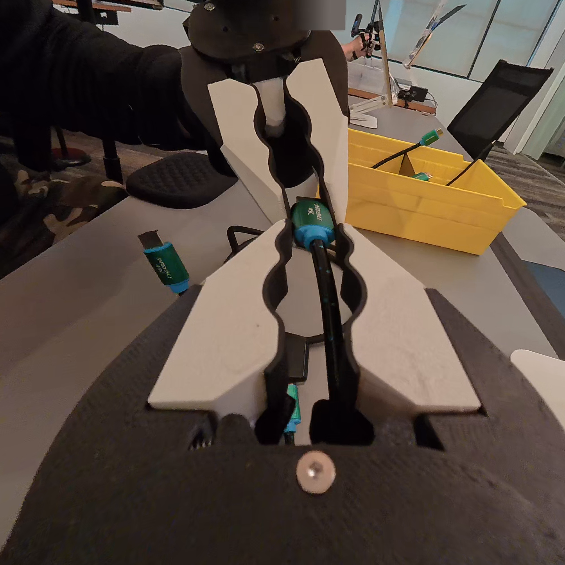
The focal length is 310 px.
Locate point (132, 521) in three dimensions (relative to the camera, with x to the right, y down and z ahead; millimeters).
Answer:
(-20, 33, 50)

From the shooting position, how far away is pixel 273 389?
0.075 meters

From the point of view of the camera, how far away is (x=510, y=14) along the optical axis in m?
3.525

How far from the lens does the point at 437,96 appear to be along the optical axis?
13.802ft

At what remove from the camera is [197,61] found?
17.6 cm

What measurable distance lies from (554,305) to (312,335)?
35.6 cm

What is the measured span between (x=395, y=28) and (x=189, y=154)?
498.9 cm

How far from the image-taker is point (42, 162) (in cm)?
57.9

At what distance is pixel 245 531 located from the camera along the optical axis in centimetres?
4.7

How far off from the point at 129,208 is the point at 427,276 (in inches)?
16.48

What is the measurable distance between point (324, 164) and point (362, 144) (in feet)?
1.623

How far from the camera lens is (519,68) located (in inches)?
49.04

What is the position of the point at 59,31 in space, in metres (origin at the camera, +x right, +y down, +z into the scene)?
(-0.229, -0.263, 0.332)

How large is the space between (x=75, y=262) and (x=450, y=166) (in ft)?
2.042

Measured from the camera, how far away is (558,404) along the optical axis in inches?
11.06

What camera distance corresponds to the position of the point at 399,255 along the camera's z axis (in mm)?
449

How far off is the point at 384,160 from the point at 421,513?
0.615m

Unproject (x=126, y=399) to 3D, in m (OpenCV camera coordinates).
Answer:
(-0.031, 0.023, 0.070)
